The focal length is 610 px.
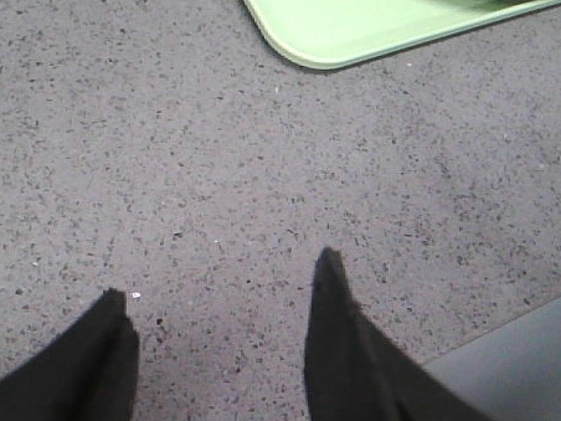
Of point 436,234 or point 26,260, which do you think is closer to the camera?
point 26,260

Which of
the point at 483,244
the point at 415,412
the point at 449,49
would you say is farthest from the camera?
the point at 449,49

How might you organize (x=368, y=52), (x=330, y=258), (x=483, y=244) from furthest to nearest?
(x=368, y=52) > (x=483, y=244) > (x=330, y=258)

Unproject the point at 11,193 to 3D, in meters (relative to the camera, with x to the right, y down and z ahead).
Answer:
(-0.121, -0.008, 0.268)

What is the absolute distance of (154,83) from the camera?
312 mm

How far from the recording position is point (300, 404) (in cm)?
26.2

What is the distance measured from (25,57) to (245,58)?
11.5 cm

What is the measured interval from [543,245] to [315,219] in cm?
12.2

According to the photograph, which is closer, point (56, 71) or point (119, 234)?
point (119, 234)

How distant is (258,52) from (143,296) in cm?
15.3

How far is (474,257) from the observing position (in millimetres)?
316

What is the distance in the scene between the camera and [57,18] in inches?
12.35

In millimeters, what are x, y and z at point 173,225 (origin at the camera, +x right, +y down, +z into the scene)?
(-50, 7, 282)

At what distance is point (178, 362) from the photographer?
0.257 m

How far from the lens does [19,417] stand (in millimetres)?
72

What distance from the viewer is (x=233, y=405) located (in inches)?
10.02

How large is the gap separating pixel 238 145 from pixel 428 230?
10.5 cm

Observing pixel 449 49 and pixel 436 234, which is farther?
pixel 449 49

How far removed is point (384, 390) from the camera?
88mm

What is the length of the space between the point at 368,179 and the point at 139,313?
0.445ft

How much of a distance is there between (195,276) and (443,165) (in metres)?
0.150

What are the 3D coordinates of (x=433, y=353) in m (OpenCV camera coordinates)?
(0.070, 0.065, 0.288)

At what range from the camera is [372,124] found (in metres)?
0.336
